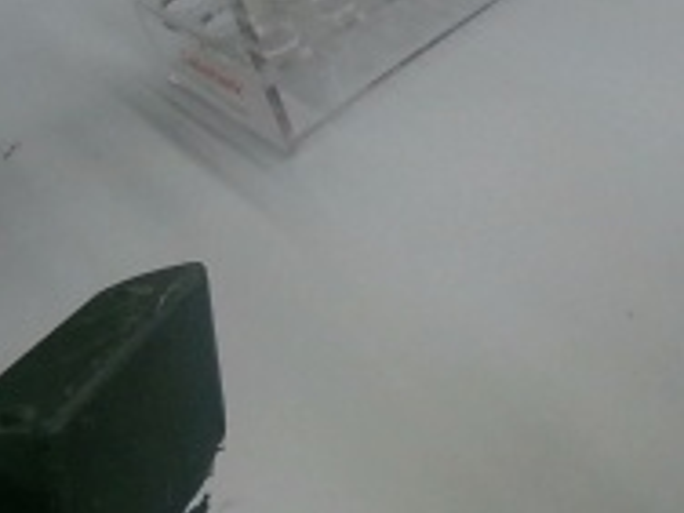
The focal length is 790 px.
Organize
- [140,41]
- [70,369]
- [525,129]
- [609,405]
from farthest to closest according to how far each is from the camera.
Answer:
1. [140,41]
2. [525,129]
3. [609,405]
4. [70,369]

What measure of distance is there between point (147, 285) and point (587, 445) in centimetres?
12.2

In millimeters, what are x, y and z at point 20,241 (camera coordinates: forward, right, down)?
(280, -103, -4)

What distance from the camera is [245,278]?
24.4 centimetres

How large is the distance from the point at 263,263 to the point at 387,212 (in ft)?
0.133

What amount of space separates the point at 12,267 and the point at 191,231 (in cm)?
5.8

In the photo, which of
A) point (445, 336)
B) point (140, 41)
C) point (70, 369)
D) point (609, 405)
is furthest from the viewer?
point (140, 41)

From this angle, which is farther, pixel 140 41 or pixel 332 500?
pixel 140 41

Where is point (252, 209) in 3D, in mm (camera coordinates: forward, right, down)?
(264, -27, -15)

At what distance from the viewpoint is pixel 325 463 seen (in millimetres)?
194

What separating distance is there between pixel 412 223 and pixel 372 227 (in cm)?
1.2

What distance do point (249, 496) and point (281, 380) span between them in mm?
33

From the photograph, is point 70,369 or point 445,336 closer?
point 70,369

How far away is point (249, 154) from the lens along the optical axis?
283mm

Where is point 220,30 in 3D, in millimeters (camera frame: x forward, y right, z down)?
(257, -36, -69)

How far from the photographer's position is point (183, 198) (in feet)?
0.904

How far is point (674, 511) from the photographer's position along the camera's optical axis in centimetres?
16.3

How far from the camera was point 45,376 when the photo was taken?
0.078 meters

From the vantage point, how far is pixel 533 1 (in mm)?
306

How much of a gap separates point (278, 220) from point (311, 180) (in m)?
0.019

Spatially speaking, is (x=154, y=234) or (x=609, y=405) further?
(x=154, y=234)

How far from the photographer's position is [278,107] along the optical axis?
264 mm

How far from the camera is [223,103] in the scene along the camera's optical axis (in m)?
0.296
